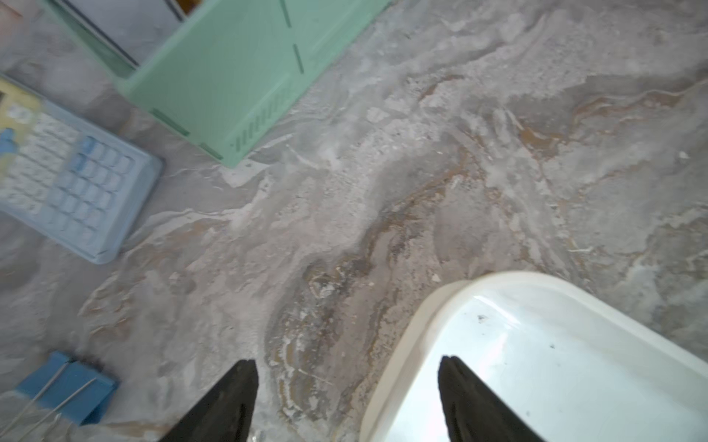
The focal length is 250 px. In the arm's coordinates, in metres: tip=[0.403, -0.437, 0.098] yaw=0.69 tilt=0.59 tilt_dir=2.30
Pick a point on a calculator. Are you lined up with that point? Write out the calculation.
Calculator: at (77, 178)
Going straight down, the gripper lands at: (351, 317)
Gap right in the image ≈ -0.188 m
Gap up in the image ≈ 0.090 m
Image right, in the arm's axes = (cos(yaw), sin(yaw)) = (cos(0.69), sin(0.69)) = (0.771, 0.637)
Image up, in the arm's axes = (-sin(yaw), cos(yaw)) = (-0.637, 0.771)
Move = gap right × image right + gap up × image up = -0.188 × (0.771, 0.637) + 0.090 × (-0.637, 0.771) = (-0.202, -0.050) m
New position = tip + move = (0.403, -0.437) + (-0.202, -0.050) = (0.201, -0.487) m
Distance to move = √((-0.202)² + (-0.050)²) = 0.208 m
Lined up (within 0.02 m)? 0.208 ≥ 0.02, so no
